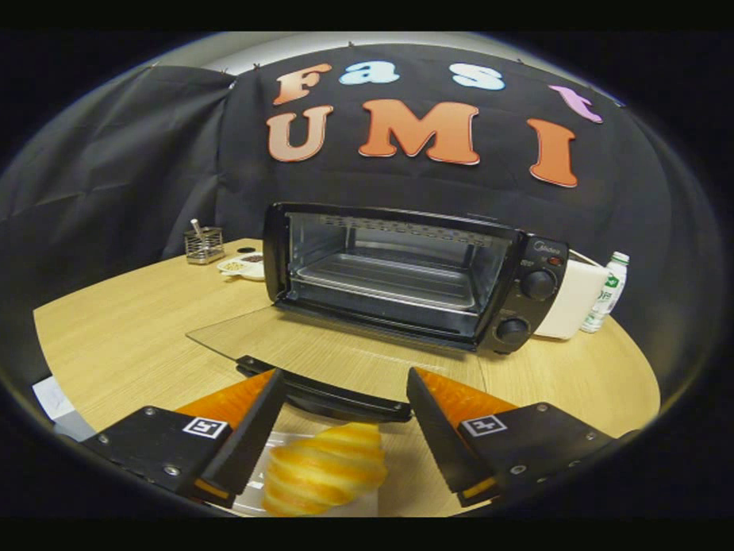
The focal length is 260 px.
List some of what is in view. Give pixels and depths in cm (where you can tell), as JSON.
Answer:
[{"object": "door handle", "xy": [324, 395], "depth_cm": 17.6}, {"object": "plate", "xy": [263, 465]}]

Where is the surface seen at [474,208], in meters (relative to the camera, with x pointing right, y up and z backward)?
(0.345, 0.247, -0.759)

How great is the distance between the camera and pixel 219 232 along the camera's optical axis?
2.005 feet

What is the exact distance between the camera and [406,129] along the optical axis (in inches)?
28.09

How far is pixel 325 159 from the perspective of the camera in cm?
85.6

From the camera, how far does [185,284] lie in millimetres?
458

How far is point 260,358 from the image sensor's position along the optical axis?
274 mm

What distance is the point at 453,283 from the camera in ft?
1.258

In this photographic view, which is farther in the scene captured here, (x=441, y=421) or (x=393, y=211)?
(x=393, y=211)

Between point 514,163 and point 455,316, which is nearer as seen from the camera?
point 455,316

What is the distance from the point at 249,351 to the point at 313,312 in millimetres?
104

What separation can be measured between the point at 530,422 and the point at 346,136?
37.97 inches

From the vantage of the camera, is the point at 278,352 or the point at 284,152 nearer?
the point at 278,352

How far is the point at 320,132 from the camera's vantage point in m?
0.809

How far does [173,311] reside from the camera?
0.347 m

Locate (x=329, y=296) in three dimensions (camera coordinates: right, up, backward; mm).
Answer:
(-51, -33, -355)

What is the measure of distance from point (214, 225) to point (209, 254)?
1.954 ft

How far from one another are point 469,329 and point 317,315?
19.7 cm
